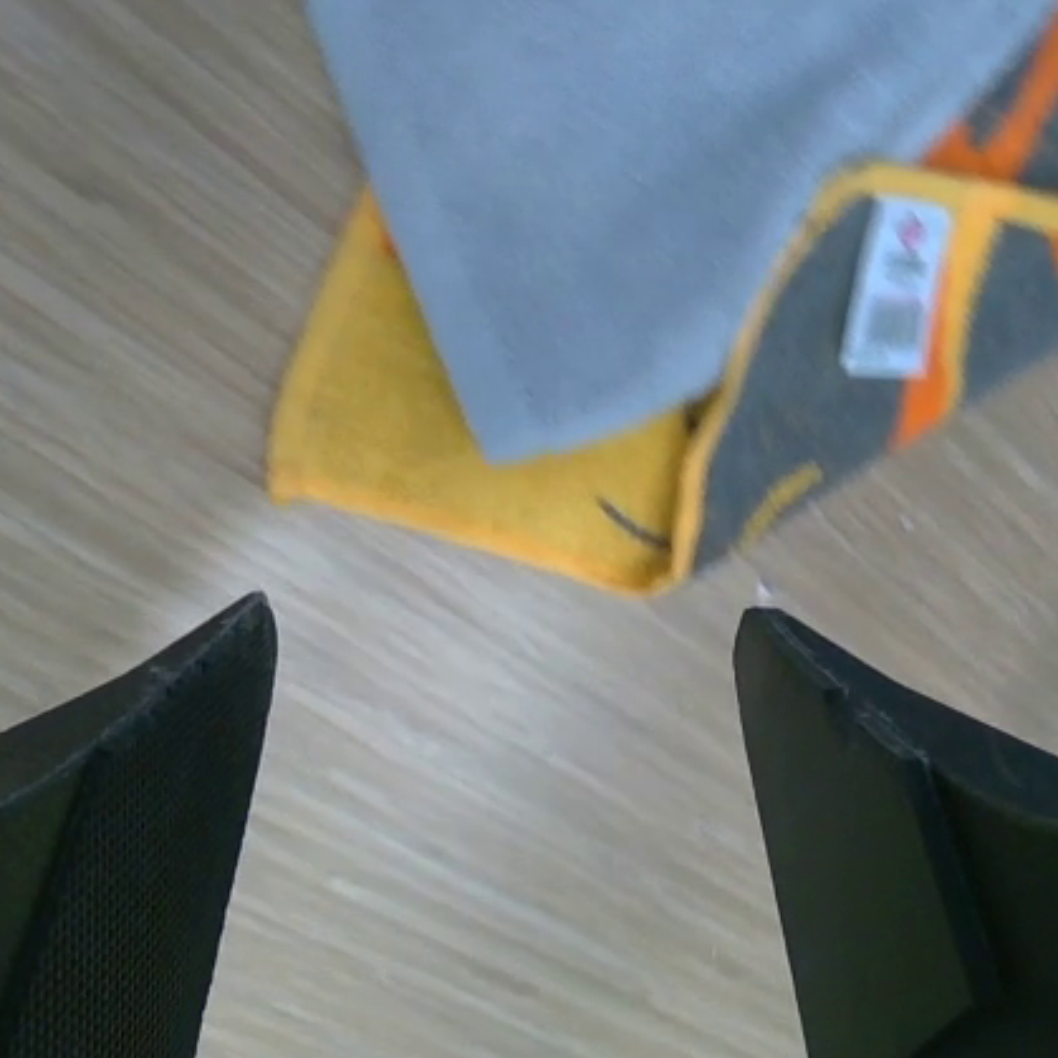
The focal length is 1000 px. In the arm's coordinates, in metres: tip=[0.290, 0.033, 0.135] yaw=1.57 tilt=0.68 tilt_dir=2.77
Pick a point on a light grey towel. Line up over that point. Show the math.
Light grey towel: pixel (609, 89)
Spot straight below the gripper: (387, 460)
Offset right in the picture ≈ 0.054 m
Offset up in the picture ≈ 0.092 m
Picture right, in the arm's axes = (cos(yaw), sin(yaw)) = (cos(1.57), sin(1.57)) = (0.001, 1.000)
Picture up, in the arm's axes = (-sin(yaw), cos(yaw)) = (-1.000, 0.001)
Move = offset right * picture right + offset up * picture up = 0.054 * (0.001, 1.000) + 0.092 * (-1.000, 0.001) = (-0.092, 0.054) m
New position = tip + move = (0.290, 0.033) + (-0.092, 0.054) = (0.198, 0.087) m
Distance to move = sqrt((-0.092)^2 + 0.054^2) = 0.107 m
Lined up to begin with (within 0.02 m)? 0.107 >= 0.02, so no
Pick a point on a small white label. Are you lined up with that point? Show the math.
Small white label: pixel (905, 243)
Spot straight below the gripper: (387, 460)
Offset right in the picture ≈ 0.144 m
Offset up in the picture ≈ 0.056 m
Picture right, in the arm's axes = (cos(yaw), sin(yaw)) = (cos(1.57), sin(1.57)) = (0.001, 1.000)
Picture up, in the arm's axes = (-sin(yaw), cos(yaw)) = (-1.000, 0.001)
Move = offset right * picture right + offset up * picture up = 0.144 * (0.001, 1.000) + 0.056 * (-1.000, 0.001) = (-0.056, 0.144) m
New position = tip + move = (0.290, 0.033) + (-0.056, 0.144) = (0.234, 0.177) m
Distance to move = sqrt((-0.056)^2 + 0.144^2) = 0.155 m
Lined up (within 0.02 m)? 0.155 >= 0.02, so no
